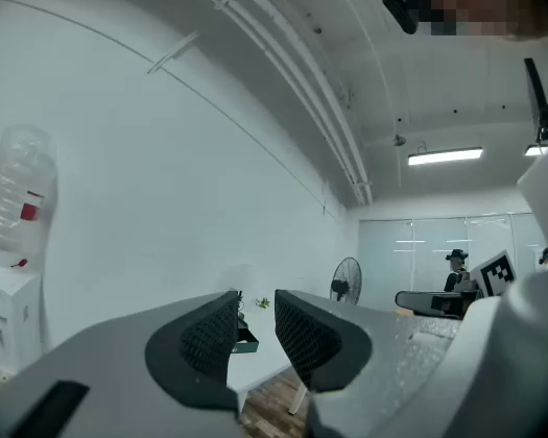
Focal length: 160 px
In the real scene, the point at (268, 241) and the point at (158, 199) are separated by 3.2 feet, point to point.
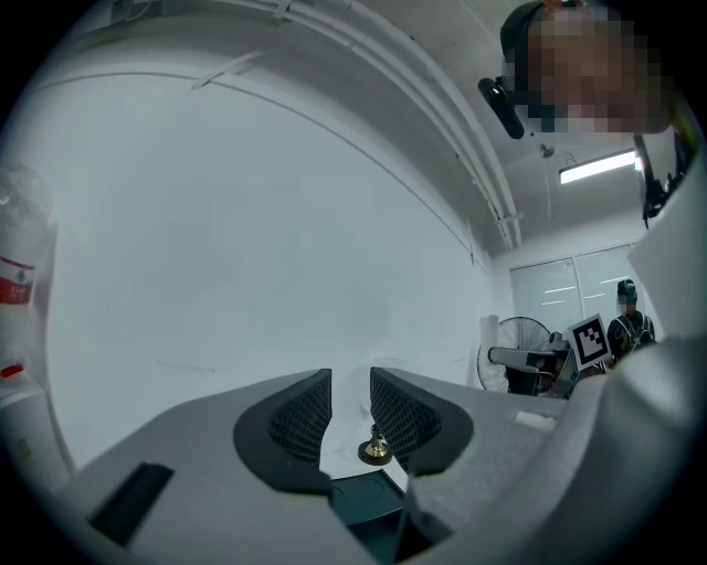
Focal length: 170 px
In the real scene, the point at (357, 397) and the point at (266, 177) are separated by 2.9 feet, point to point.
